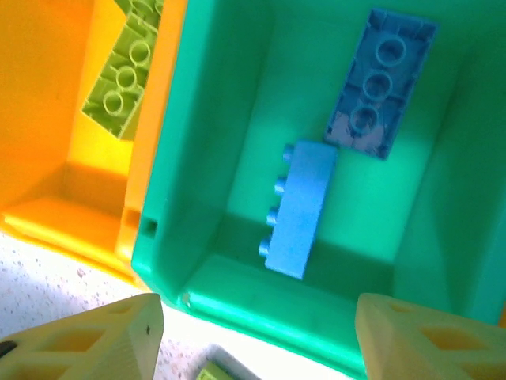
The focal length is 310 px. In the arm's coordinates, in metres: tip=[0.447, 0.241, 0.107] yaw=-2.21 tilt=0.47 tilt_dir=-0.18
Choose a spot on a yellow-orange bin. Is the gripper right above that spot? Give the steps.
Yellow-orange bin: pixel (47, 119)
Spot straight below the gripper: (285, 259)
Offset right in the picture ≈ -0.148 m
Offset up in the picture ≈ 0.079 m
Picture right, in the arm's axes = (cos(yaw), sin(yaw)) = (cos(-2.21), sin(-2.21)) = (-0.597, -0.803)
Picture up, in the arm's axes = (-sin(yaw), cos(yaw)) = (0.803, -0.597)
Move = offset right · picture right + offset up · picture up = -0.148 · (-0.597, -0.803) + 0.079 · (0.803, -0.597) = (0.152, 0.072) m
New position = tip + move = (0.447, 0.241) + (0.152, 0.072) = (0.599, 0.313) m
Length of the move = √(0.152² + 0.072²) = 0.168 m
Lined up (within 0.02 m)? 0.168 ≥ 0.02, so no
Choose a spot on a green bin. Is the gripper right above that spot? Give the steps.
Green bin: pixel (213, 119)
Spot straight below the gripper: (285, 259)
Offset right in the picture ≈ -0.026 m
Offset up in the picture ≈ 0.065 m
Picture right, in the arm's axes = (cos(yaw), sin(yaw)) = (cos(-2.21), sin(-2.21)) = (-0.597, -0.803)
Picture up, in the arm's axes = (-sin(yaw), cos(yaw)) = (0.803, -0.597)
Move = offset right · picture right + offset up · picture up = -0.026 · (-0.597, -0.803) + 0.065 · (0.803, -0.597) = (0.068, -0.018) m
New position = tip + move = (0.447, 0.241) + (0.068, -0.018) = (0.515, 0.223) m
Length of the move = √(0.068² + (-0.018)²) = 0.070 m
Lined up (within 0.02 m)? 0.070 ≥ 0.02, so no
